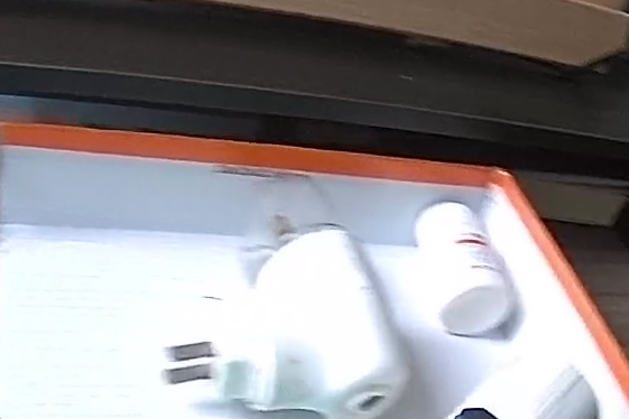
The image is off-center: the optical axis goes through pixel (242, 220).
Question: Roughly where is the white plug-in light relative to the camera, in cm? Use x right, y down, z forward for the axes and give x, y, z.
Answer: (3.1, 3.6, 27.1)

Question: With axes x right, y down, z forward, give the vector in cm that goes from the camera to the white bottle.
Answer: (10.0, 1.8, 33.9)

